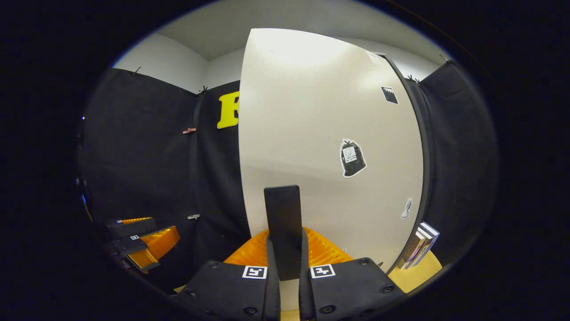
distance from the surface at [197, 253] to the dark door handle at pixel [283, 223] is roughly 1165 mm
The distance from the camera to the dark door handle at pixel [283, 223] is 114 mm.
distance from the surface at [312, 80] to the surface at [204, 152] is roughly 829 mm
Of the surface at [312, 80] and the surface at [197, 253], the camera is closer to the surface at [312, 80].
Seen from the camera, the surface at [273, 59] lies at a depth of 142 mm.
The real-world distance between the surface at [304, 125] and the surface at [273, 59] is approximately 120 mm.
